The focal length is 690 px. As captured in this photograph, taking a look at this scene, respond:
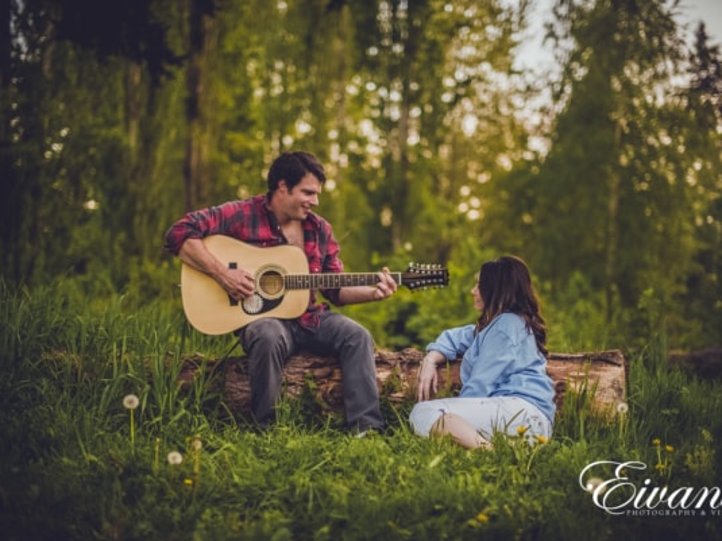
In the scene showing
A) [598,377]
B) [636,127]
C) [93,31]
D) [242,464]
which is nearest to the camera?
[242,464]

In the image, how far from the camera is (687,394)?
14.2 feet

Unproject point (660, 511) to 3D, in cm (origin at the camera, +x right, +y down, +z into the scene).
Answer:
(136, 110, 315)

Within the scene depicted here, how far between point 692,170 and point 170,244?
8215 millimetres

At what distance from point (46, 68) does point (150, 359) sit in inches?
148

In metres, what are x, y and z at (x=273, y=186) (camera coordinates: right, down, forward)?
(-0.57, -0.55, 4.51)

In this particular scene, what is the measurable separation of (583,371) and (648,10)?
6609 millimetres

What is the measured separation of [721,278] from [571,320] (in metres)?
1.68

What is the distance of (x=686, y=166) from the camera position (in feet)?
32.4

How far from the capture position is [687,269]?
9419mm

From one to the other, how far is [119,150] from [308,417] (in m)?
6.29

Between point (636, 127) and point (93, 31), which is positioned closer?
point (93, 31)

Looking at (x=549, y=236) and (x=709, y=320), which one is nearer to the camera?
(x=709, y=320)

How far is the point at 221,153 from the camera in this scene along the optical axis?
1303 cm

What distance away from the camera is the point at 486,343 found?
3.95 meters

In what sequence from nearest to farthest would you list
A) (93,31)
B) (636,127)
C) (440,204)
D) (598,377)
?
(598,377) < (93,31) < (636,127) < (440,204)

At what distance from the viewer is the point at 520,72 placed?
37.4 ft

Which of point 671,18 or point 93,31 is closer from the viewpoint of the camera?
point 93,31

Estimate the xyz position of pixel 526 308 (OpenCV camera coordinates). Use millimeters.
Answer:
(957, 218, 3991)

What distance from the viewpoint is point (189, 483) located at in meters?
3.12

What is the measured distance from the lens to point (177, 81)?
34.2 feet

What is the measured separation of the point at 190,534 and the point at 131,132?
8073 millimetres

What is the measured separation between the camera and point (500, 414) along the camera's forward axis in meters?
3.68
